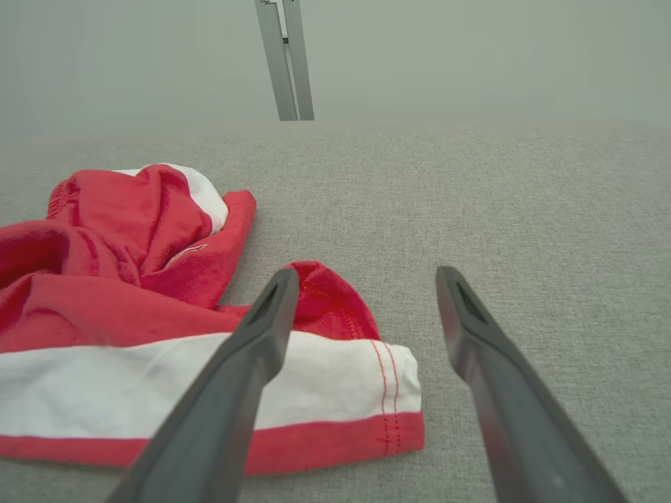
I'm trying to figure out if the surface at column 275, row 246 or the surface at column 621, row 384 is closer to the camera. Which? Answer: The surface at column 621, row 384.
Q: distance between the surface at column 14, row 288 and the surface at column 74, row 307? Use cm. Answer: I get 5.5 centimeters.
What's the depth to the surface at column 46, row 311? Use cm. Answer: Depth: 16.7 centimeters.
